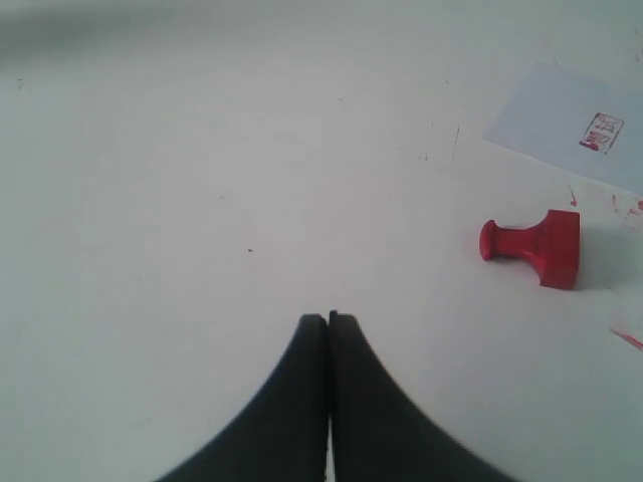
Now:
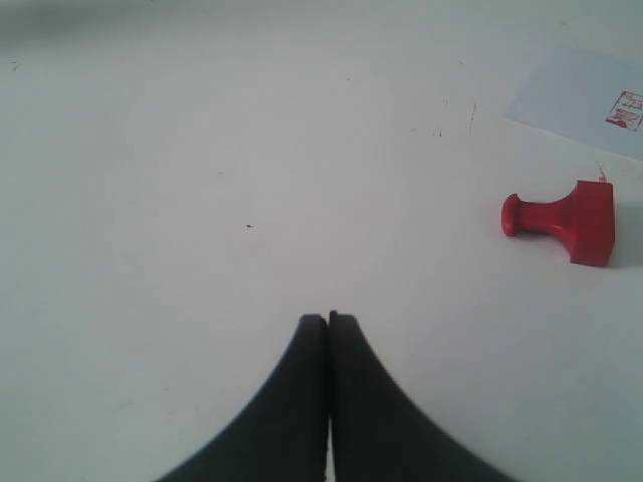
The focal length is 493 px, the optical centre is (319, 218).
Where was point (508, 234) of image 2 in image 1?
[485, 258]
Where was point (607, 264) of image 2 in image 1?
[572, 288]
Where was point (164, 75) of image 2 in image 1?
[163, 95]
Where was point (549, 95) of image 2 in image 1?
[527, 117]
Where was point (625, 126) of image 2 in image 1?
[597, 148]
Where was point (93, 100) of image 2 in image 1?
[97, 121]
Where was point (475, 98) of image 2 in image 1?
[459, 120]
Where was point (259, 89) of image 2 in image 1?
[255, 110]
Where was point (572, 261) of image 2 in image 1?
[541, 285]
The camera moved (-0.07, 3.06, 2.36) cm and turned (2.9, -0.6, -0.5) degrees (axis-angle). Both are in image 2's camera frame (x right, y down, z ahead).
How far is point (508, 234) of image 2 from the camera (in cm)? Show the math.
Same point in image 1: (485, 258)
Lens distortion: small
With the camera's turn undone = (485, 258) rotated by (-2.9, 0.6, 0.5) degrees = (491, 285)
Parallax in y = 285 - 234 = 51 px
Pixels from centre = 285 - 218 = 67 px
Depth = (focal length * move down - pixels from centre * move ahead) / parallax = (493 * 3.06 - 67 * 2.36) / 51 = (1508.58 - 158.12) / 51 = 1350.46 / 51 = 26.5 cm
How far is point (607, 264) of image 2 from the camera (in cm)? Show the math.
Same point in image 1: (572, 288)
Lens distortion: small
With the camera's turn undone = (572, 288) rotated by (-2.9, 0.6, 0.5) degrees = (580, 316)
Parallax in y = 316 - 264 = 52 px
Pixels from centre = 316 - 218 = 98 px
Depth = (focal length * move down - pixels from centre * move ahead) / parallax = (493 * 3.06 - 98 * 2.36) / 52 = (1508.58 - 231.28) / 52 = 1277.3 / 52 = 24.6 cm
